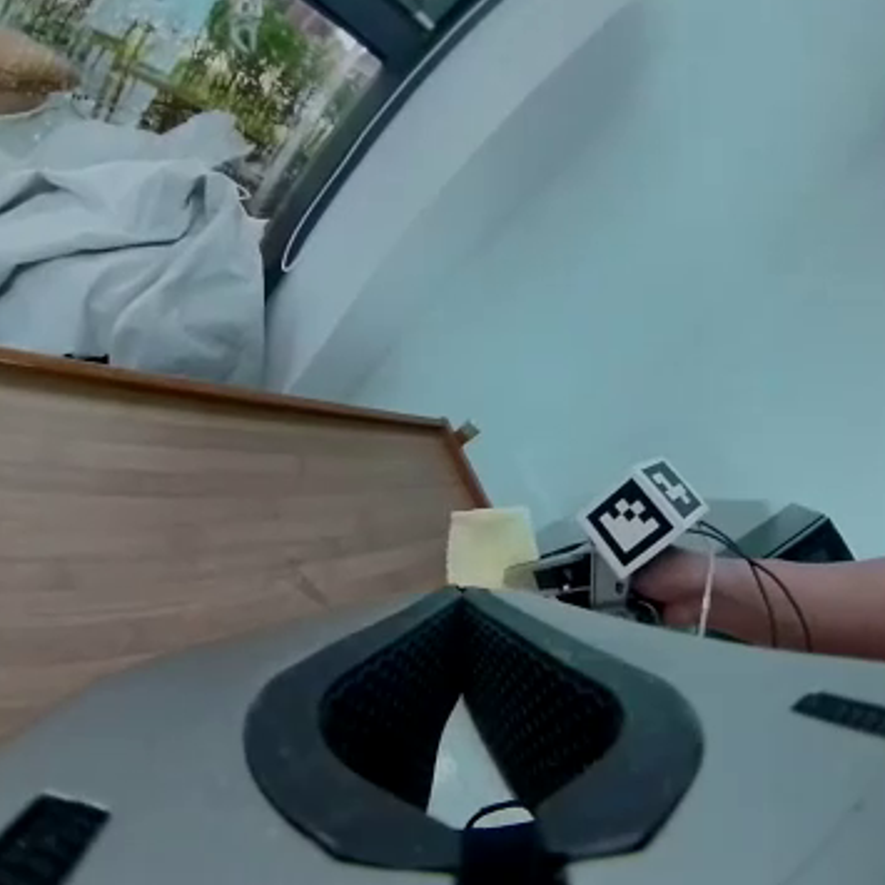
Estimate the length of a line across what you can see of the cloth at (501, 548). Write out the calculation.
Real size: about 9.5 cm
Opposite edges: (447, 548), (537, 548)
Size in pixels = 537 - 447 = 90 px
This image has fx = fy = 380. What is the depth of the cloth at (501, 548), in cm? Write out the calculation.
Depth = focal length * real size / size in pixels = 380 * 9.5 / 90 = 40.1 cm
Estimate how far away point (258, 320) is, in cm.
45.2
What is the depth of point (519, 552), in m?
0.381
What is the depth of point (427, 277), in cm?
52.6
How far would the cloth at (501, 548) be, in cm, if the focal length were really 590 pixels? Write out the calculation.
Depth = focal length * real size / size in pixels = 590 * 9.5 / 90 = 62.3 cm
